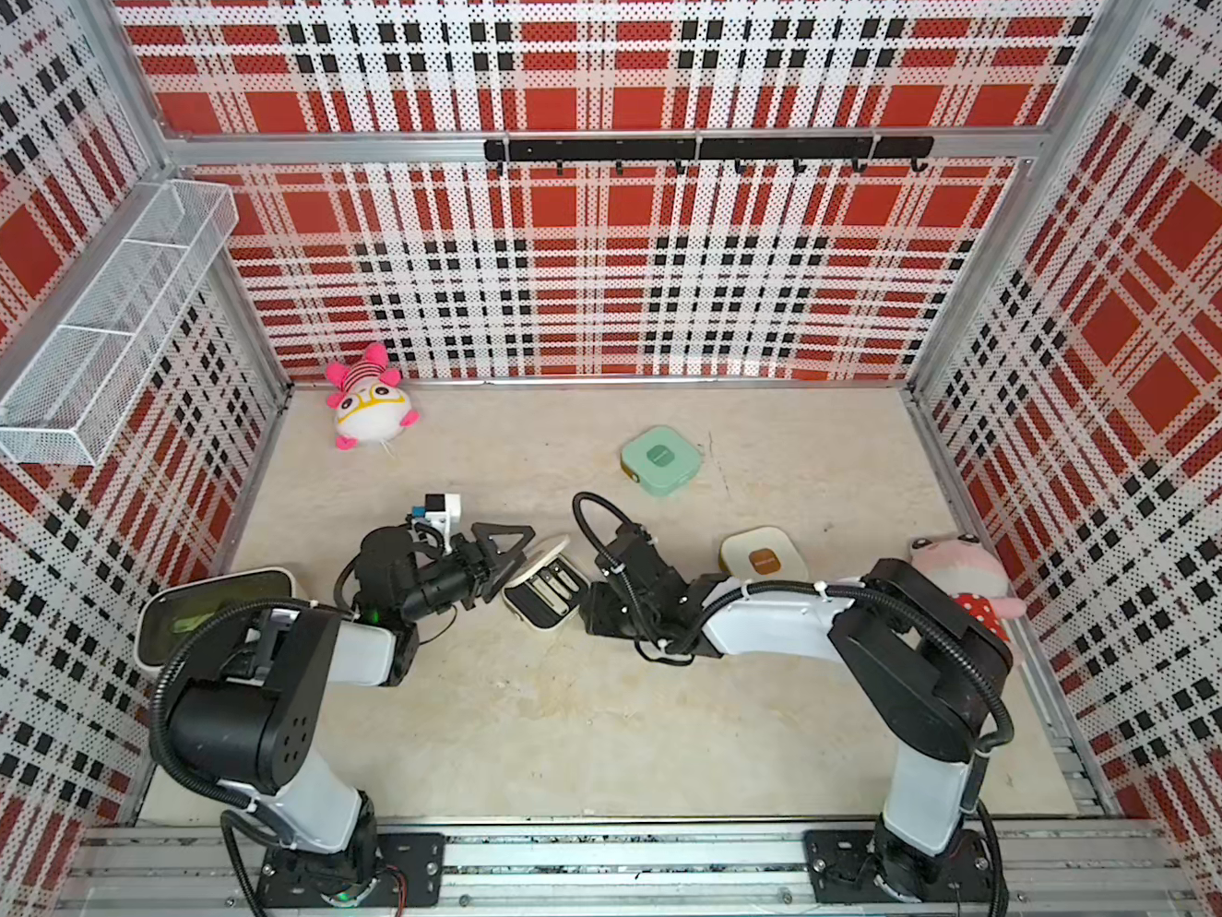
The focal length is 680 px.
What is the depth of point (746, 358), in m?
1.268
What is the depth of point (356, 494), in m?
1.102
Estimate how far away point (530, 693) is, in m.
0.881
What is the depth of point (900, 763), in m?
0.580
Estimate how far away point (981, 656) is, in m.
0.505
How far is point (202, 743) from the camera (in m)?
0.460
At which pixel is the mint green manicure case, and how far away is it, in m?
(661, 460), 1.091 m
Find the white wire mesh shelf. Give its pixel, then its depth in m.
(69, 407), 0.696 m
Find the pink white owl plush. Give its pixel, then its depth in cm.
(370, 405), 110.2 cm
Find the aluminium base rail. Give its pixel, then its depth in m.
(578, 898), 0.743 m
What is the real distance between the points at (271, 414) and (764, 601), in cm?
100.4
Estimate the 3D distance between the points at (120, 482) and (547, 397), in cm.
66.2
